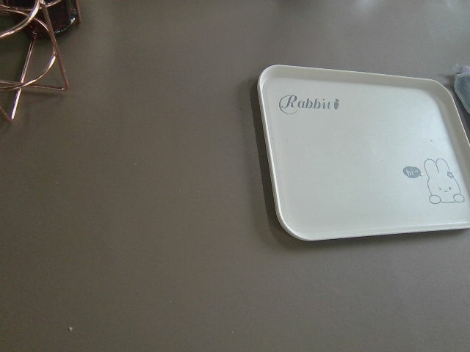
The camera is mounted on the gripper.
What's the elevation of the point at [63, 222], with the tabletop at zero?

0 mm

